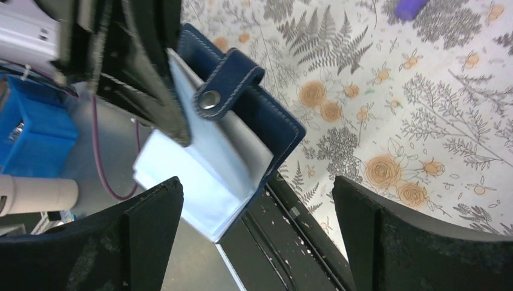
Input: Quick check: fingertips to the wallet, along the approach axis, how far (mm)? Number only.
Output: 17
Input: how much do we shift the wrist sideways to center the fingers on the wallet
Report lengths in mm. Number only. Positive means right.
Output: -6
